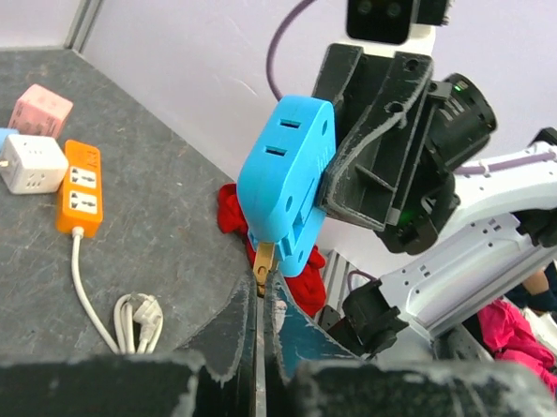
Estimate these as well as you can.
Q: How long would the blue adapter block @ (291, 155) be if I held it up to a ruler?
A: 0.057 m
Q: depth from camera for the blue adapter block @ (291, 155)
A: 0.138 m
